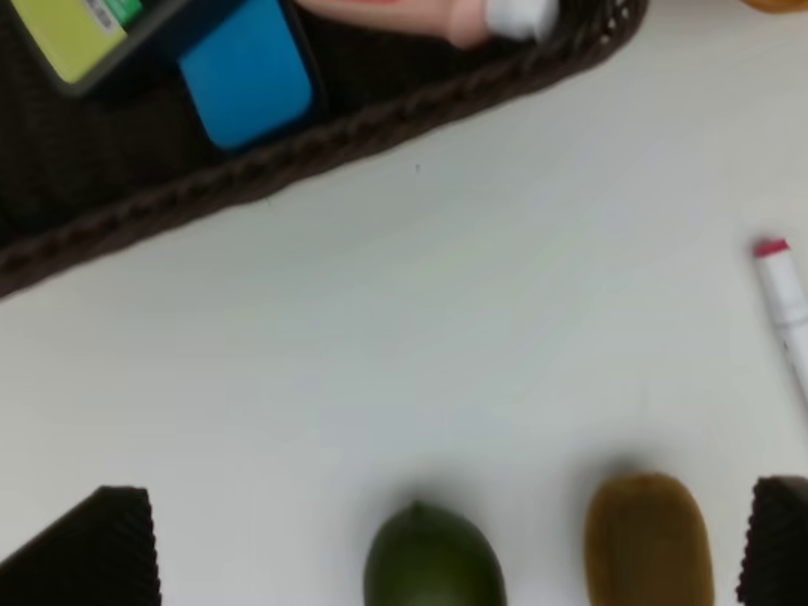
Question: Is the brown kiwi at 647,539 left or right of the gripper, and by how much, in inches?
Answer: 3.4 in to the right

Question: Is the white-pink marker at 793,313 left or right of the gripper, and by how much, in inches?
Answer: 6.3 in to the right

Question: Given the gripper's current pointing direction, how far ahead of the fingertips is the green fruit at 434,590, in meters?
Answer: 0.168 m

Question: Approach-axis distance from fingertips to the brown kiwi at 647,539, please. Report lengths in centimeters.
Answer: 18.9 cm

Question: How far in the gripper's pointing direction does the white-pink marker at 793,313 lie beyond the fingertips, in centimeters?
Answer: 26.3 cm

